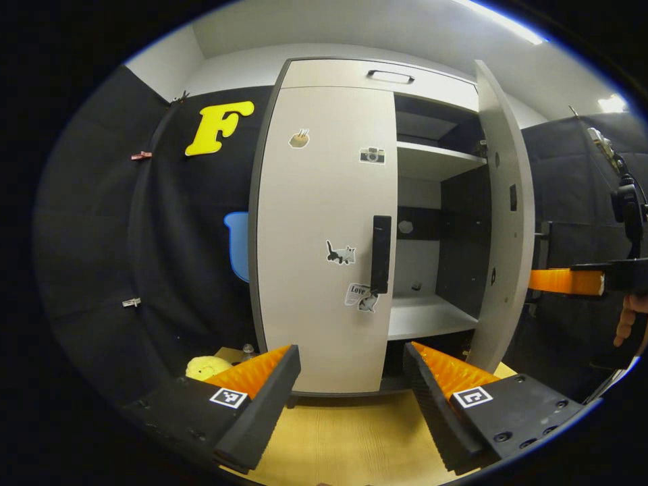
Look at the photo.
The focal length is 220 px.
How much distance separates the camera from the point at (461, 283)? Approx. 0.507 metres
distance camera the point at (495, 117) Approx. 0.275 metres
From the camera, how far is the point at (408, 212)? Approx. 0.652 metres
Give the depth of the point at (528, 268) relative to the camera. Approx. 0.251 metres
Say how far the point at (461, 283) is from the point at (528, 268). Approx. 0.269 metres
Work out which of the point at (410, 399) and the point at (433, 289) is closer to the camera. The point at (410, 399)
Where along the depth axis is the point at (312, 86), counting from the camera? Approx. 0.348 metres
